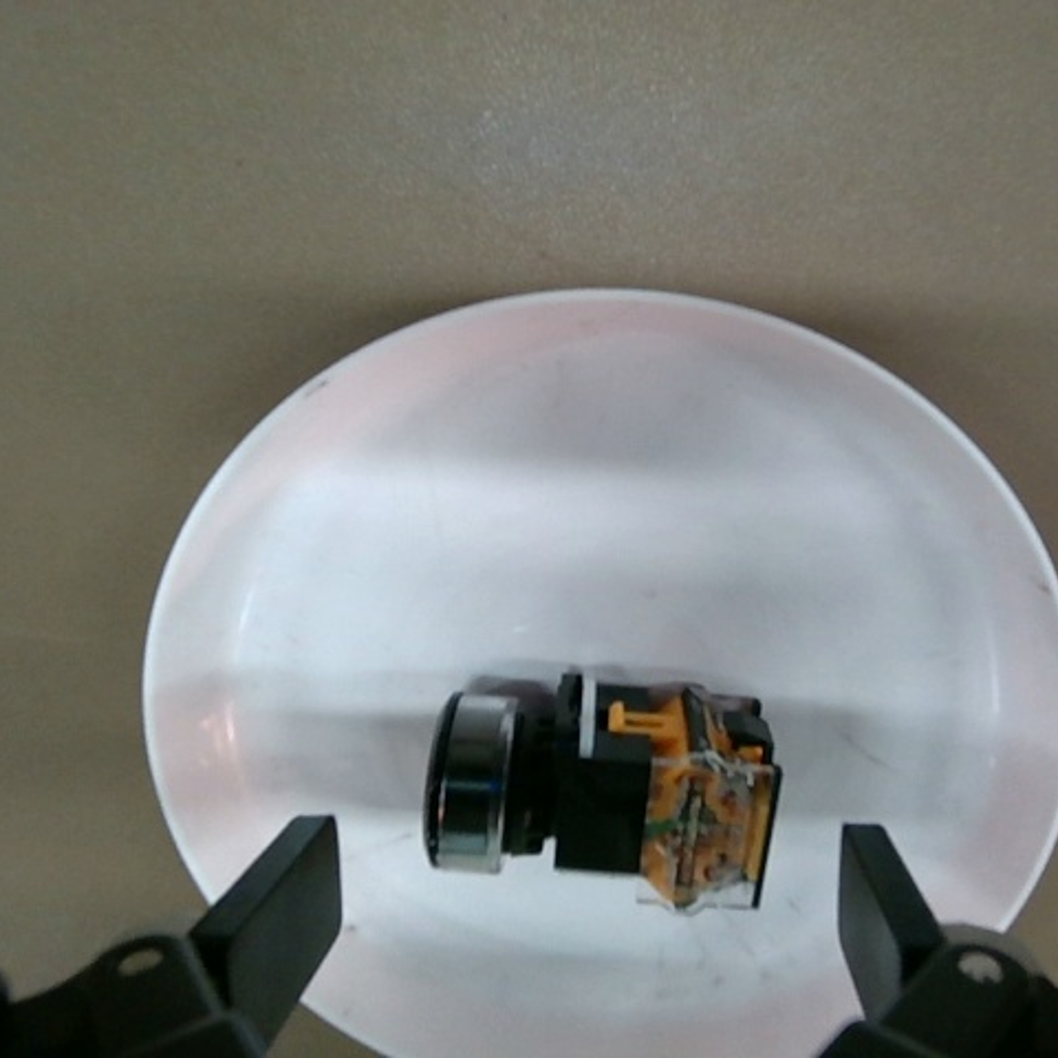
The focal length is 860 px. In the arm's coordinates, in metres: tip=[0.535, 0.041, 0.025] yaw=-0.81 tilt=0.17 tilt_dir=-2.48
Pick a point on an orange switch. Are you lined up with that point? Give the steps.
Orange switch: pixel (605, 799)
Going straight down, the gripper lands at: (597, 842)
Error right in the picture ≈ 0.002 m
Error up in the picture ≈ 0.011 m
Picture right, in the arm's axes = (cos(yaw), sin(yaw)) = (cos(-0.81), sin(-0.81)) = (0.689, -0.724)
Picture up, in the arm's axes = (-sin(yaw), cos(yaw)) = (0.724, 0.689)
Move = error right · picture right + error up · picture up = 0.002 · (0.689, -0.724) + 0.011 · (0.724, 0.689) = (0.009, 0.006) m
Target = tip + move = (0.535, 0.041) + (0.009, 0.006) = (0.544, 0.047) m
Length of the move = √(0.009² + 0.006²) = 0.011 m
Lined up (within 0.02 m)? 0.011 < 0.02, so yes
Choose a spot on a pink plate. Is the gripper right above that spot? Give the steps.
Pink plate: pixel (605, 508)
Going straight down, the gripper lands at: (597, 842)
Error right in the picture ≈ 0.001 m
Error up in the picture ≈ 0.059 m
Picture right, in the arm's axes = (cos(yaw), sin(yaw)) = (cos(-0.81), sin(-0.81)) = (0.689, -0.724)
Picture up, in the arm's axes = (-sin(yaw), cos(yaw)) = (0.724, 0.689)
Move = error right · picture right + error up · picture up = 0.001 · (0.689, -0.724) + 0.059 · (0.724, 0.689) = (0.043, 0.040) m
Target = tip + move = (0.535, 0.041) + (0.043, 0.040) = (0.578, 0.081) m
Length of the move = √(0.043² + 0.040²) = 0.059 m
Lined up (within 0.02 m)? 0.059 ≥ 0.02, so no
